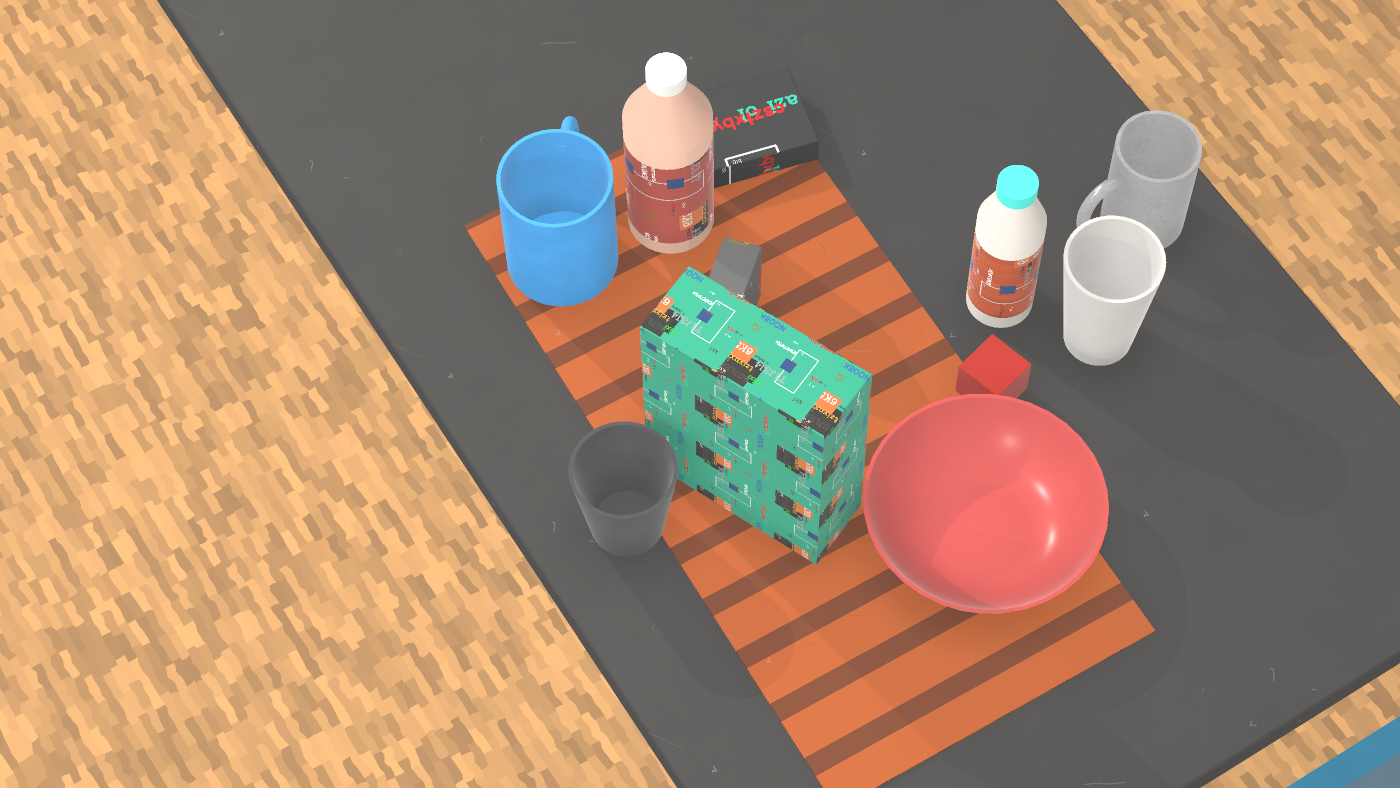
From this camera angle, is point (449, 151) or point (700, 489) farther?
point (449, 151)

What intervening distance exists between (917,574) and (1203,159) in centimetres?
134.6

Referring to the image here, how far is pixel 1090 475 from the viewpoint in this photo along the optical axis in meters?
2.108

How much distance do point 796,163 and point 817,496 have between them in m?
0.363

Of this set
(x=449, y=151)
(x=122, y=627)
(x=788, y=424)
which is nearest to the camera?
(x=788, y=424)

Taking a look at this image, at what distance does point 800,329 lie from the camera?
2.216 meters

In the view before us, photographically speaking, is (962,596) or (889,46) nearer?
(962,596)

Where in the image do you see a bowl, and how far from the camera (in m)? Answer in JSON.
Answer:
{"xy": [985, 503], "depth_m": 2.139}

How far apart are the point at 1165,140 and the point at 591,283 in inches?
17.86

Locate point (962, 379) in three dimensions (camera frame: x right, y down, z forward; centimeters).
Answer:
(19.7, -1.1, 216.7)

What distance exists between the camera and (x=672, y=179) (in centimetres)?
215.7

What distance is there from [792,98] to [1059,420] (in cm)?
35.7

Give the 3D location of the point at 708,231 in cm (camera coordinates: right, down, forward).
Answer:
(0.7, -12.7, 225.3)

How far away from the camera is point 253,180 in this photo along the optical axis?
3.309 metres

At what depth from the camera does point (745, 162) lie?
225.9cm

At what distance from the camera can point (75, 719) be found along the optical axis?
2.993m

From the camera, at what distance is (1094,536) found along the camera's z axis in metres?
2.085

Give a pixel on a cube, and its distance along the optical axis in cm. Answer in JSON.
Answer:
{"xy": [993, 371], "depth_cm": 215.3}

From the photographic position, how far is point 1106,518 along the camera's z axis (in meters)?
2.082
